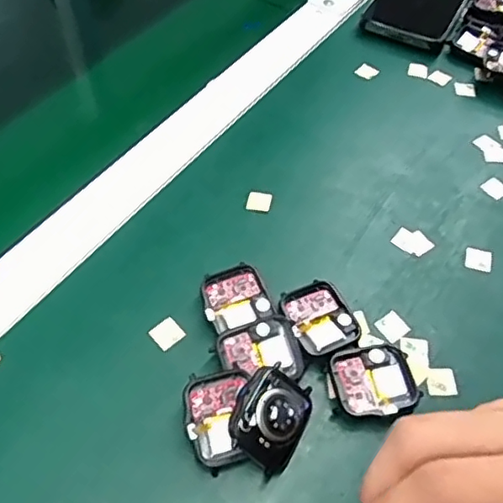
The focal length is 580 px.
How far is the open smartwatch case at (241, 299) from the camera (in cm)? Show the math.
Endpoints: (204, 314), (265, 288)
Physical size ≈ 3.9 cm
Size in pixels = sqrt((265 - 204)^2 + (314 - 288)^2) = 66 px
Distance from the camera = focal length * physical size / size in pixels = 580 * 3.9 / 66 = 34.3 cm
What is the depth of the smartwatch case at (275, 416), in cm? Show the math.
Endpoints: (309, 388), (265, 477)
Physical size ≈ 5.0 cm
Size in pixels = sqrt((309 - 265)^2 + (477 - 388)^2) = 99 px
Distance from the camera = focal length * physical size / size in pixels = 580 * 5.0 / 99 = 29.3 cm
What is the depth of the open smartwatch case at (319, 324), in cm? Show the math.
Endpoints: (300, 287), (338, 351)
Physical size ≈ 4.3 cm
Size in pixels = sqrt((338 - 300)^2 + (351 - 287)^2) = 74 px
Distance from the camera = focal length * physical size / size in pixels = 580 * 4.3 / 74 = 33.7 cm
